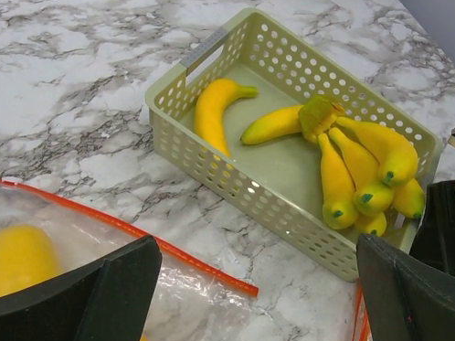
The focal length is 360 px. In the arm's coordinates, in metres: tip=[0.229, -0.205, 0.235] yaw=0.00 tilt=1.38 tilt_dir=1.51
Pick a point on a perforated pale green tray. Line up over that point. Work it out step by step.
Perforated pale green tray: at (278, 165)
Going straight down, the gripper lands at: (188, 325)
Error right in the picture: about 0.087 m
Error up in the picture: about 0.190 m
Picture right, in the arm's axes = (cos(yaw), sin(yaw)) = (cos(0.00), sin(0.00)) = (1.000, 0.000)
Picture up, in the arm's axes = (-sin(yaw), cos(yaw)) = (0.000, 1.000)
Move = error right * picture right + error up * picture up = 0.087 * (1.000, 0.000) + 0.190 * (0.000, 1.000) = (0.087, 0.190) m
Goal = tip + move = (0.229, -0.205) + (0.087, 0.190) = (0.316, -0.015) m
Length of the move = sqrt(0.087^2 + 0.190^2) = 0.209 m
Lined up before the move (within 0.02 m)? 0.209 >= 0.02, so no
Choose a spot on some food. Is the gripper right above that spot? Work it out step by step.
Food: at (339, 211)
Going straight down, the gripper lands at: (188, 325)
Error right in the picture: about 0.122 m
Error up in the picture: about 0.099 m
Picture right, in the arm's axes = (cos(yaw), sin(yaw)) = (cos(0.00), sin(0.00)) = (1.000, 0.000)
Picture up, in the arm's axes = (-sin(yaw), cos(yaw)) = (0.000, 1.000)
Move = error right * picture right + error up * picture up = 0.122 * (1.000, 0.000) + 0.099 * (0.000, 1.000) = (0.122, 0.099) m
Goal = tip + move = (0.229, -0.205) + (0.122, 0.099) = (0.351, -0.106) m
Length of the move = sqrt(0.122^2 + 0.099^2) = 0.157 m
Lined up (within 0.02 m)? 0.157 >= 0.02, so no
